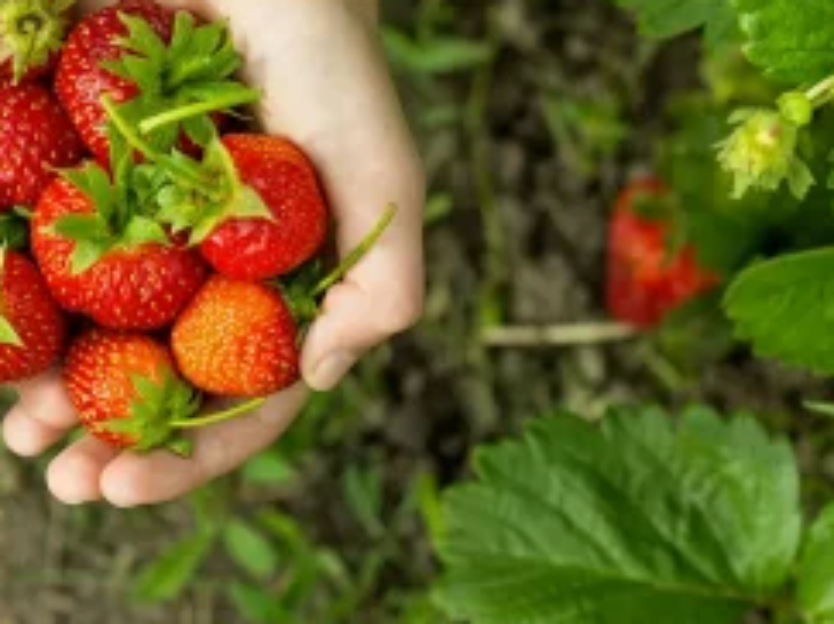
Question: To pick up the strawberry near (x=255, y=327), how wide is it across?
(A) 2.5 cm
(B) 4.4 cm
Answer: (A) 2.5 cm

Question: the depth at the green leaf near (x=616, y=536)?
(A) 82.7 cm
(B) 162.8 cm
(C) 116.1 cm
(D) 59.0 cm
Answer: (D) 59.0 cm

Question: Tell me the actual length of the strawberry near (x=255, y=327).
(A) 1.1 cm
(B) 11.4 cm
(C) 2.4 cm
(D) 5.2 cm
Answer: (D) 5.2 cm

